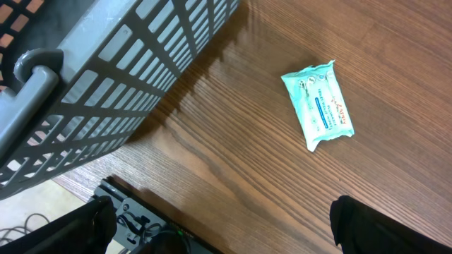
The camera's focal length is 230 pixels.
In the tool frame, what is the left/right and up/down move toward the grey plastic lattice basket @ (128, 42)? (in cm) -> 6.6 cm to the left / 5.6 cm up.
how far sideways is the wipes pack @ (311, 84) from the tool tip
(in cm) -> 12.9 cm to the right.
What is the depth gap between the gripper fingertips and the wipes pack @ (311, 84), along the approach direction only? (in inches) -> Roughly 10.6 in.
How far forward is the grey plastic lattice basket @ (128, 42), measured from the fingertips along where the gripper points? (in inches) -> Roughly 3.6 in.
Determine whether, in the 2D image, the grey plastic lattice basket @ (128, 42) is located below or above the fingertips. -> Above.
